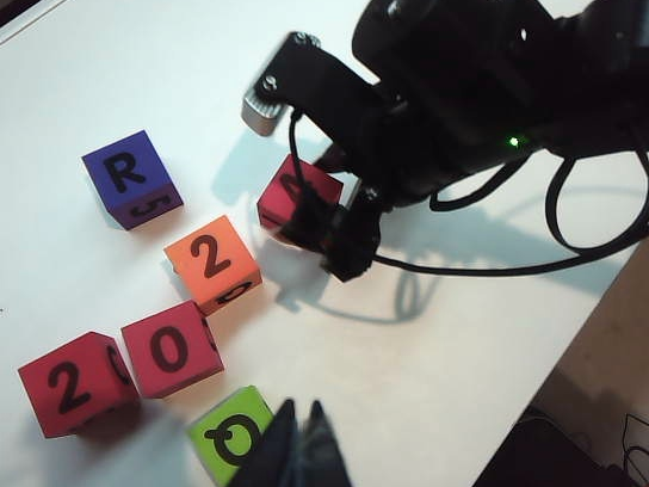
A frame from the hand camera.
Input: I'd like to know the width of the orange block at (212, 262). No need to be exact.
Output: ~5 cm.
